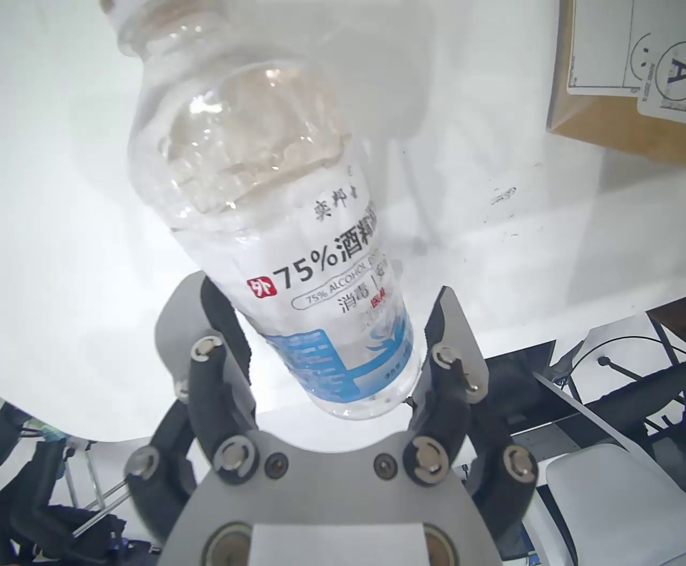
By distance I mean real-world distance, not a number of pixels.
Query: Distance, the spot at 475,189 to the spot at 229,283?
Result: 12.2 cm
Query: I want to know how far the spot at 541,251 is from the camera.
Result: 15.2 cm
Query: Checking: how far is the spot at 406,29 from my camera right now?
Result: 8.5 cm
